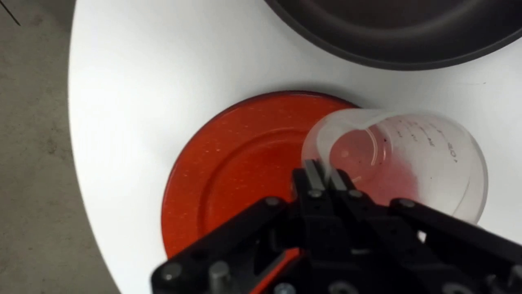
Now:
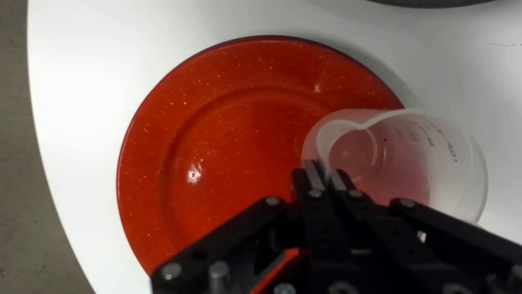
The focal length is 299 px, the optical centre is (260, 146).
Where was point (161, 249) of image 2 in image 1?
hidden
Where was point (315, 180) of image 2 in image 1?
on the gripper
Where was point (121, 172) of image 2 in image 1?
[165, 212]
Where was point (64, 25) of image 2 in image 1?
[102, 86]
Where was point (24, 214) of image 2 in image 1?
[19, 243]
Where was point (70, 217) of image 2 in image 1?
[112, 251]
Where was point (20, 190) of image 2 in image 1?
[12, 218]
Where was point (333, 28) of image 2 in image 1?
[335, 79]
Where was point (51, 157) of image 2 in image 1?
[93, 200]
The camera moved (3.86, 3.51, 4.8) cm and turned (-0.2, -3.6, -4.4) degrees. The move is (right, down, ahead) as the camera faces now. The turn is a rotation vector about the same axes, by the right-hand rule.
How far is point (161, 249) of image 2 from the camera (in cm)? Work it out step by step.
Match in image 1: hidden, so can't triangulate
Depth ≈ 27.1 cm
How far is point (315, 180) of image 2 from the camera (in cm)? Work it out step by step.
Match in image 1: it moves with the camera, so can't triangulate
Depth ≈ 14.5 cm
